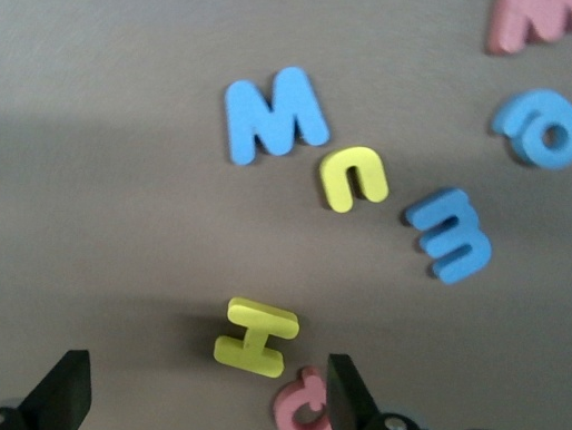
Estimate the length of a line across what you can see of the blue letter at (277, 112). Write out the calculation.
Physical span ≈ 3.5 cm
Opposite edges: (228, 126), (317, 102)
Apparent span = √((317 − 228)² + (126 − 102)²) = 92 px
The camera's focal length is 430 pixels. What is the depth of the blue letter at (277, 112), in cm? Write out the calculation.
Depth = focal length × physical span ÷ apparent span = 430 × 3.5 ÷ 92 = 16.4 cm
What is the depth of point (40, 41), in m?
0.166
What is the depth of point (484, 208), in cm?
18.0
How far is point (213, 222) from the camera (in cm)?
18.3
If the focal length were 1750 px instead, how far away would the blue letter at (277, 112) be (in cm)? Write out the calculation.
Depth = focal length × physical span ÷ apparent span = 1750 × 3.5 ÷ 92 = 66.6 cm
